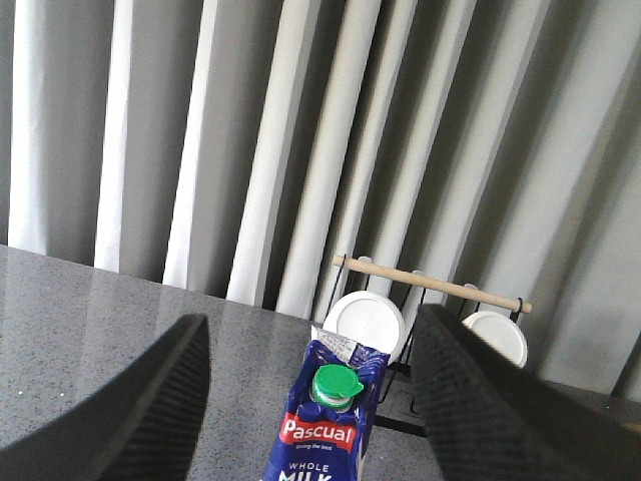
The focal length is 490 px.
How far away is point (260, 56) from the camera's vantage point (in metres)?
0.73

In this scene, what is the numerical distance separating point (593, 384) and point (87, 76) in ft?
3.10

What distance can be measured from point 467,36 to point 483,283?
0.38 meters

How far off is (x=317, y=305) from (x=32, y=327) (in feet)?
1.34

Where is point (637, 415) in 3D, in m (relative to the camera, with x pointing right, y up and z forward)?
(0.497, -0.309, 0.775)

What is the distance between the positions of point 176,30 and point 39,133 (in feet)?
0.84

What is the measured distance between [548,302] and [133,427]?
83.6cm

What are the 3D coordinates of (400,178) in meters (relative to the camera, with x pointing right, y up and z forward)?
(0.118, 0.059, 0.732)

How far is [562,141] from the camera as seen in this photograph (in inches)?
27.21

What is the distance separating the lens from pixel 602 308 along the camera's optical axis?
30.63 inches

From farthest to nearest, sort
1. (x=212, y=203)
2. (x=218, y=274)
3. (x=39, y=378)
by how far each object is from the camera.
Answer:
(x=218, y=274) > (x=212, y=203) > (x=39, y=378)

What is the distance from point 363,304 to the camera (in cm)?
55.5

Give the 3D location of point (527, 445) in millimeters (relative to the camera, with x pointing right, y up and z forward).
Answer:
(28, -31, 68)

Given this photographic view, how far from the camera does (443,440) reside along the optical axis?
99mm

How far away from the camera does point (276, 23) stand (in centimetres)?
72.4

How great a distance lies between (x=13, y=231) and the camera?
81.2 cm

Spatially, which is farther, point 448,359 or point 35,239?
point 35,239

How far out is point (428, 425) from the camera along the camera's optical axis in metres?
0.11

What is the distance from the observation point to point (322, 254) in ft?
2.58

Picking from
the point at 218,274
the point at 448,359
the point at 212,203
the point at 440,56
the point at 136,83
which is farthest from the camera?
the point at 218,274

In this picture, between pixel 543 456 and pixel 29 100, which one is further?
pixel 29 100
